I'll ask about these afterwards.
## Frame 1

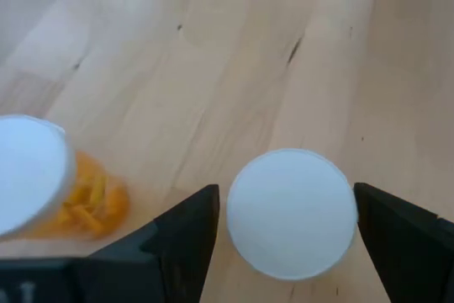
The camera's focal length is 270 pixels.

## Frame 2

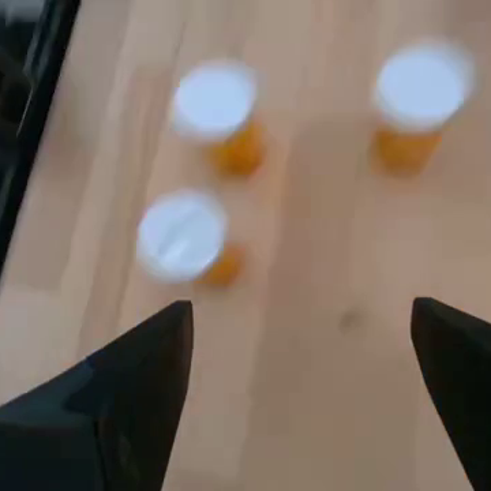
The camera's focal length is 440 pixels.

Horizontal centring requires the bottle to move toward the left.
